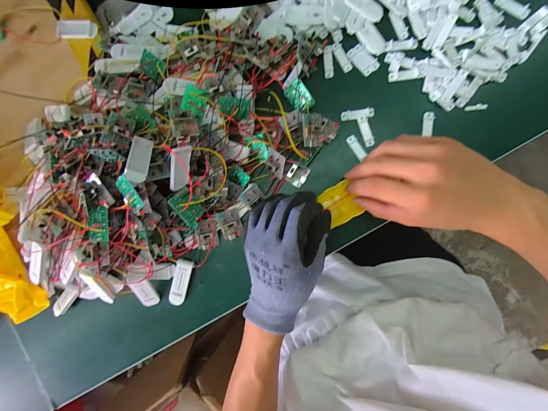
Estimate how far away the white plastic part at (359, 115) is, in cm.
31.1
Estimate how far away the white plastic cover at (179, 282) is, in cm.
33.9
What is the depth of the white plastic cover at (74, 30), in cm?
33.8
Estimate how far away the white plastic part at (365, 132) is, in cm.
31.0
